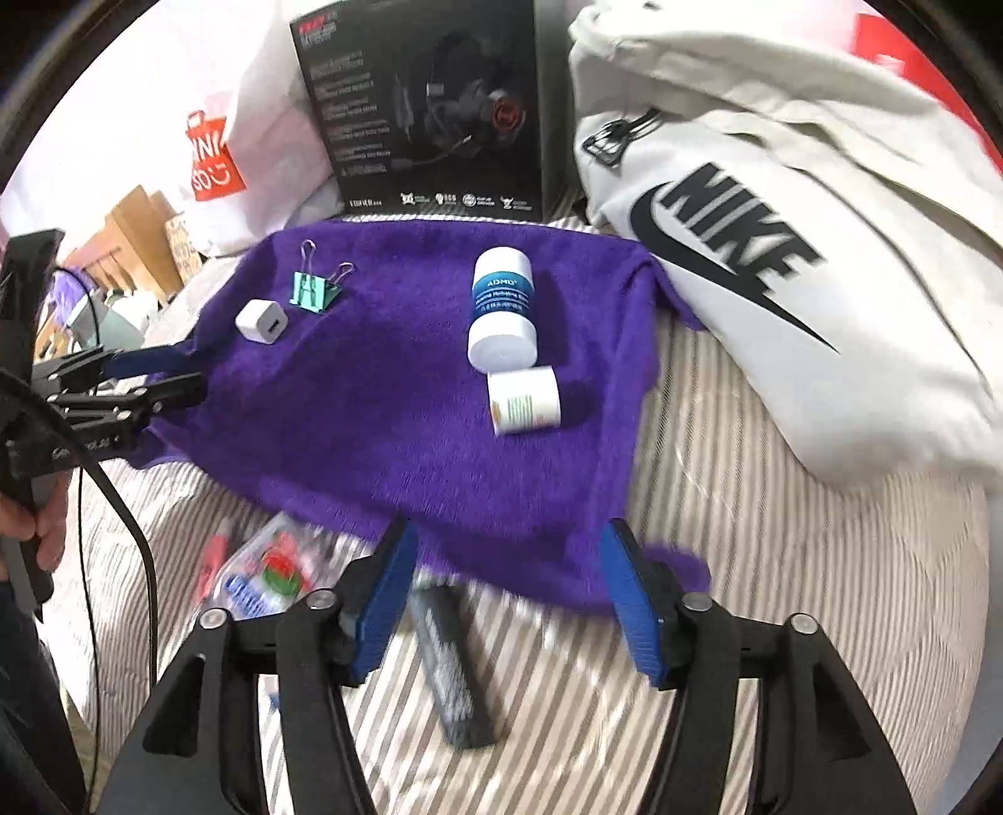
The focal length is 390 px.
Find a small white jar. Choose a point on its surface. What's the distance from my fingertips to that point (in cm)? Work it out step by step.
Where the fingertips would meet: pixel (513, 532), depth: about 12.9 cm
Small white jar: pixel (524, 400), depth: about 17.2 cm
Ahead = object depth - fingertip depth = 17.2 - 12.9 = 4.3 cm
Right of the fingertips: about 0.5 cm
Down from the fingertips: about -4.8 cm
Total distance = sqrt(ahead^2 + right^2 + down^2) = sqrt(4.3^2 + 0.5^2 + (-4.8)^2) = 6.5 cm
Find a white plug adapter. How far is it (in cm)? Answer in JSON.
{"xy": [262, 321], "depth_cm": 23.1}
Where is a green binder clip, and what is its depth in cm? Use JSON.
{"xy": [314, 290], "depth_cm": 24.7}
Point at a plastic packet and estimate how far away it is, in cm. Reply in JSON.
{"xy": [264, 574], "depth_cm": 13.2}
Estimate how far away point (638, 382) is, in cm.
16.6
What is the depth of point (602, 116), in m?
0.203
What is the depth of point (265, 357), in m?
0.239
